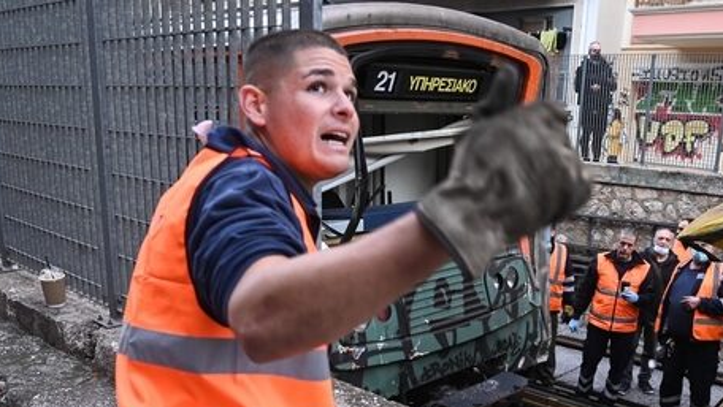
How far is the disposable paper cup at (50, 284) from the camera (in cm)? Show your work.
Endpoints: (48, 266), (60, 306)
True span ≈ 21.5 cm
Span in the image = √((60 − 48)² + (306 − 266)²) = 42 px
Focal length ≈ 770 px
Distance = focal length × true span / span in the image = 770 × 21.5 / 42 = 394.2 cm
